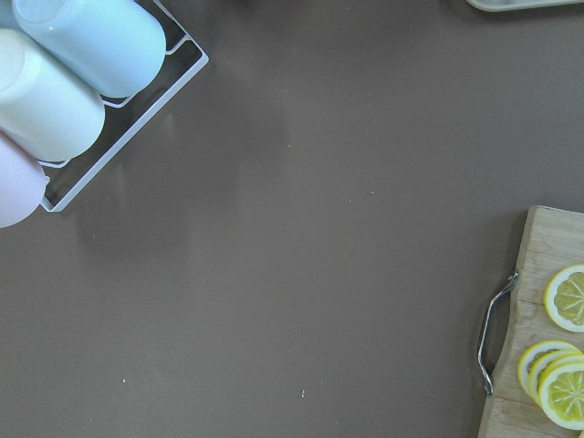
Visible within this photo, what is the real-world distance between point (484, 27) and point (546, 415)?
0.345m

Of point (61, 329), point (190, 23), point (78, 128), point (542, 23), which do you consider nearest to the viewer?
point (78, 128)

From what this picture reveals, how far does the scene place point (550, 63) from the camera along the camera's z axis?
37.1 cm

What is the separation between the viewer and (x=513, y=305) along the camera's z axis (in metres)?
0.373

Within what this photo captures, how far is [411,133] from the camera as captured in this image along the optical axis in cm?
38.8

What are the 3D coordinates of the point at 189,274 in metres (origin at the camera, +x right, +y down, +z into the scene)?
(-0.102, 0.052, 0.422)

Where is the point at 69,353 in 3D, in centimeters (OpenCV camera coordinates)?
(-23.3, 13.8, 44.4)

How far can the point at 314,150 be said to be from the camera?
0.401m

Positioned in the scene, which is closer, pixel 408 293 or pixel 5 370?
pixel 408 293

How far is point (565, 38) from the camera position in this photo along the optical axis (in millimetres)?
368

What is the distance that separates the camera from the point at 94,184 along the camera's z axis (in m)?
0.432

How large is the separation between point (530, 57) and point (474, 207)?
0.141 m

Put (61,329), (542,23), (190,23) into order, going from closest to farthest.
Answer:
(542,23), (190,23), (61,329)

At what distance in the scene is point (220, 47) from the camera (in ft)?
1.344

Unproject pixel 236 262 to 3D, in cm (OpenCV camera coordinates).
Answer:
(-5.4, 4.0, 41.5)

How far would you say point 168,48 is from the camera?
1.334ft

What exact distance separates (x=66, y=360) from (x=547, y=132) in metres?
0.518

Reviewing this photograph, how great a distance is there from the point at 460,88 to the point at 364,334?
24.1 centimetres

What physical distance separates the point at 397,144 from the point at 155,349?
0.311m

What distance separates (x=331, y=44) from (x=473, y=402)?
1.170 feet

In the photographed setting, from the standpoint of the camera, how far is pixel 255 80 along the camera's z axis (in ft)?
1.332

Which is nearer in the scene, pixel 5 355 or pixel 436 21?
pixel 436 21

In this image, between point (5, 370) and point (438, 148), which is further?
point (5, 370)
